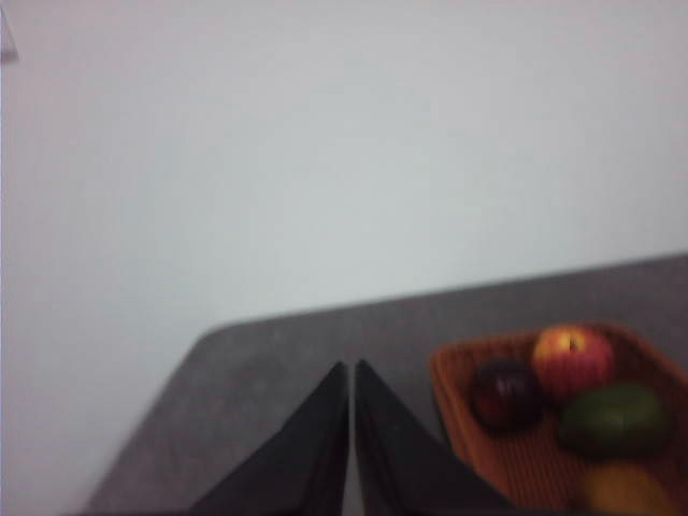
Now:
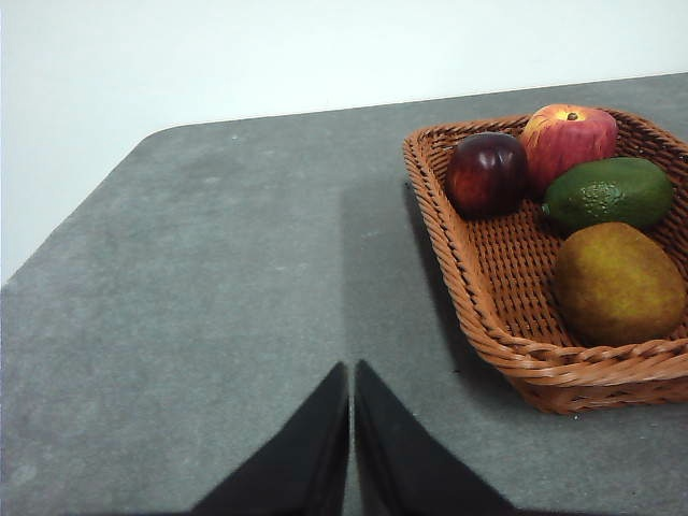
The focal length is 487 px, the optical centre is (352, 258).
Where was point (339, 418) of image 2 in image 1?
on the gripper
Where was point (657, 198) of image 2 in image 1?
[658, 425]
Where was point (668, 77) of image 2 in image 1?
[665, 260]
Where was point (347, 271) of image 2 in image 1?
hidden
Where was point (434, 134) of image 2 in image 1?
[456, 355]
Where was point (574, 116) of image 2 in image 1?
[575, 346]
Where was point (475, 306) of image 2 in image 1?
out of view
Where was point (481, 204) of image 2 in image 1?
[503, 425]
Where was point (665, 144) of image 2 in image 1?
[660, 366]
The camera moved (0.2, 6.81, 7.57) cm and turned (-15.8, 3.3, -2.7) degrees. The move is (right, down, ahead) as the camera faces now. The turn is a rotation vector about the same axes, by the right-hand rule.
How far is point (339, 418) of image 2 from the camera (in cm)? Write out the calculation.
In image 1: it moves with the camera, so can't triangulate
Estimated depth ≈ 9.6 cm
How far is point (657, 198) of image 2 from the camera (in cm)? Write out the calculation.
In image 1: (658, 425)
Lens distortion: small
Without the rotation = (658, 425) rotated by (15.8, -3.3, 2.7) degrees = (600, 294)
Parallax in y = 294 - 198 = 96 px
Pixels from centre = 294 - 258 = 36 px
Depth = (focal length × move down - pixels from centre × move ahead) / parallax = (487 × 6.81 - 36 × 7.57) / 96 = (3316.47 - 272.52) / 96 = 3043.95 / 96 = 31.7 cm
